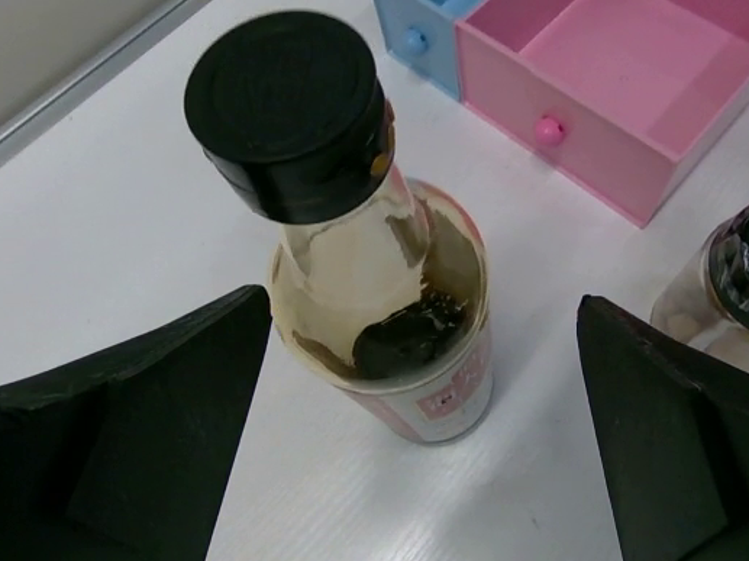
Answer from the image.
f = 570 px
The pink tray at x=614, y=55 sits 0.313 meters from the gripper's fingertips.
